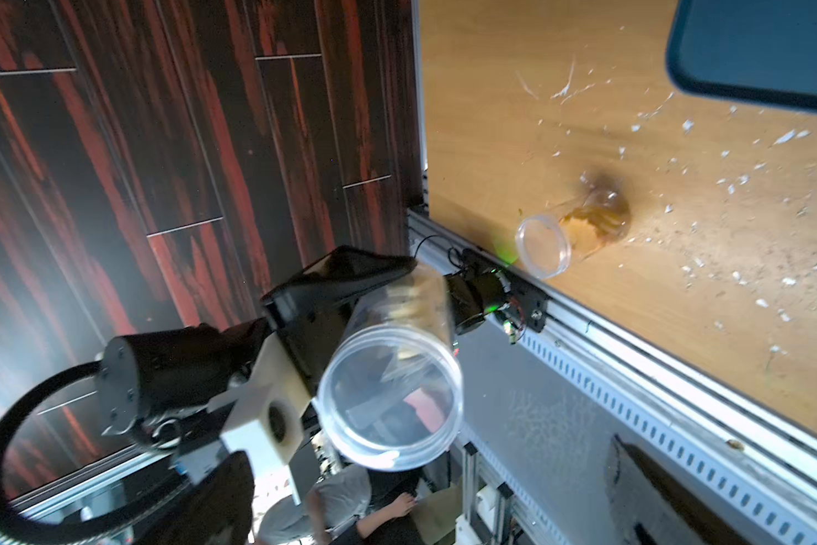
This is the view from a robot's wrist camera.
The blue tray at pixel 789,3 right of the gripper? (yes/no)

Yes.

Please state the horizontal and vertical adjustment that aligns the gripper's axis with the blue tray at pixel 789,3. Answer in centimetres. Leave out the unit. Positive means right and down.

(26.3, -12.2)

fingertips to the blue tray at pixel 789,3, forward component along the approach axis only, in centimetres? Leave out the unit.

25.9

